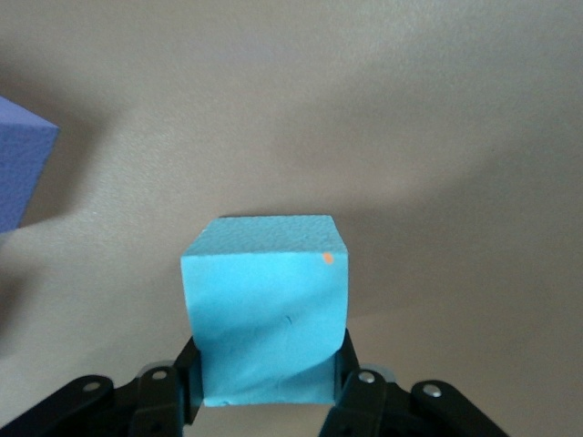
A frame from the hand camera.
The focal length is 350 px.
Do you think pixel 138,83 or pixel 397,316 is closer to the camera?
Pixel 138,83
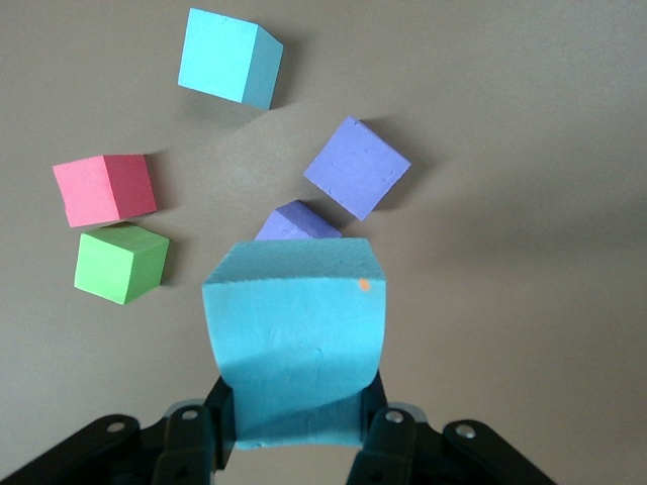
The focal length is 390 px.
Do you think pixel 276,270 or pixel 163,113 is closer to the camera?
Pixel 276,270
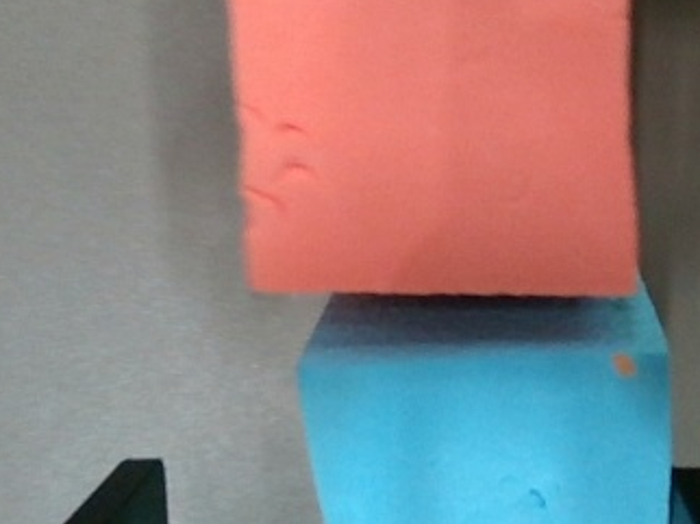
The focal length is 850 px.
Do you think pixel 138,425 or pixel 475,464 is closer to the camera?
Pixel 475,464
